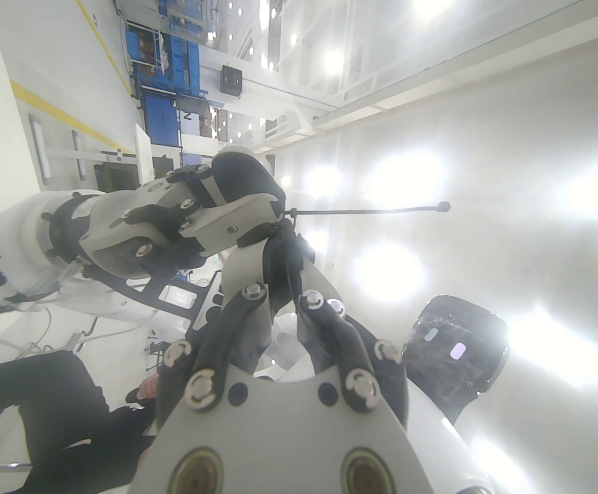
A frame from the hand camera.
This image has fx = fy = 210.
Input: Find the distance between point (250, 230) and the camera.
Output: 0.13 m.
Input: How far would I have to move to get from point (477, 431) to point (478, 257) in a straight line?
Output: 1.79 m.
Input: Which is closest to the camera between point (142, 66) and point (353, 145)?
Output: Point (353, 145).
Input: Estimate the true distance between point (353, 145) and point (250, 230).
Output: 3.80 m.
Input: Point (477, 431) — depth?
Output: 2.13 m.
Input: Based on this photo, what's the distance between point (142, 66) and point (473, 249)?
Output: 6.51 m.
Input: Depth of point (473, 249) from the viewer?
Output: 1.99 m.
